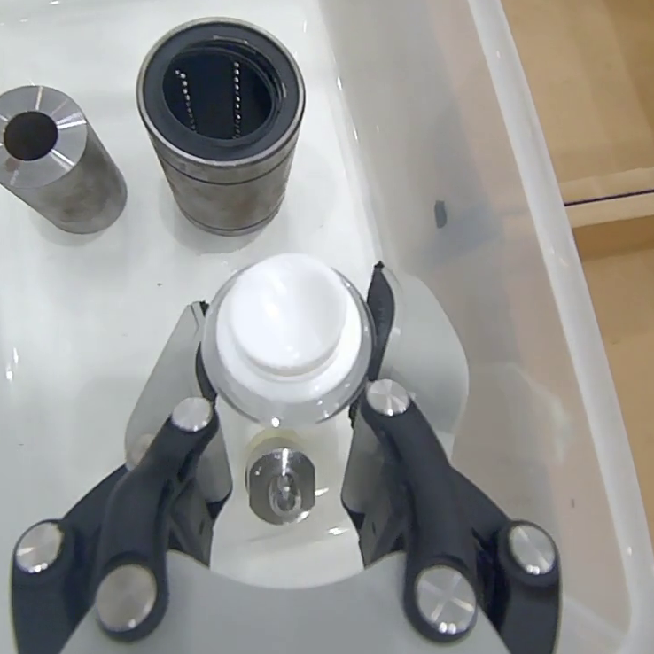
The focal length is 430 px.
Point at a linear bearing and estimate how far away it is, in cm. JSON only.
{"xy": [221, 120], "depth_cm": 16.8}
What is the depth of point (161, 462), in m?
0.079
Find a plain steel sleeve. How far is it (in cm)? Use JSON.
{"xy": [51, 161], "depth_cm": 14.2}
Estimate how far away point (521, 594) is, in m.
0.062
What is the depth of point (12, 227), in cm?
18.6
